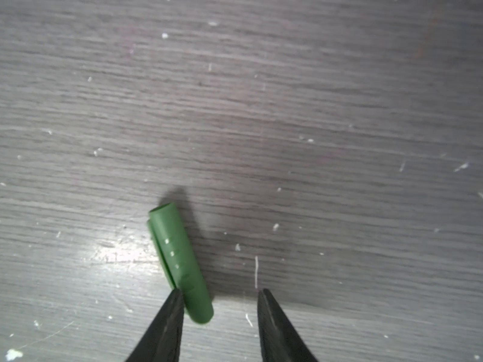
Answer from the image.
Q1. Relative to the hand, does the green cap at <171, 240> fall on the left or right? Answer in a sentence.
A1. Relative to my fingers, the green cap at <171, 240> is on my left.

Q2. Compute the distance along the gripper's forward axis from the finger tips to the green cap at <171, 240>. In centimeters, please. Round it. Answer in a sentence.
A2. Counting only the direction the gripper points, the green cap at <171, 240> is ahead of the jaw tips by 1 centimeter.

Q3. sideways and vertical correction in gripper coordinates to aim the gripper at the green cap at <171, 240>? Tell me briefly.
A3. Move the gripper 2.5 cm left and 2.4 cm up.

